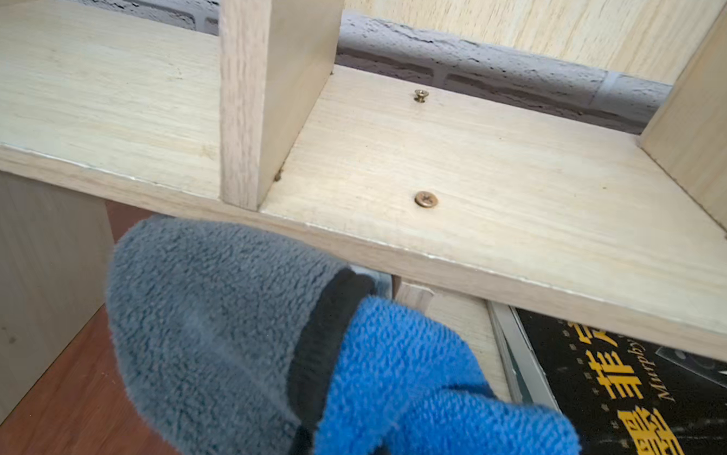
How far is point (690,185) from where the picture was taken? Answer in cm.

Roughly 18.0cm.

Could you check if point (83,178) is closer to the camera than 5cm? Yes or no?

No.

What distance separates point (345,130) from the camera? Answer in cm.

Roughly 16.4cm.

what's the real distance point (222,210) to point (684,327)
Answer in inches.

Roughly 5.7in.

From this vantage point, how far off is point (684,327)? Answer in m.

Roughly 0.113m.

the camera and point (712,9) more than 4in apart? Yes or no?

Yes.

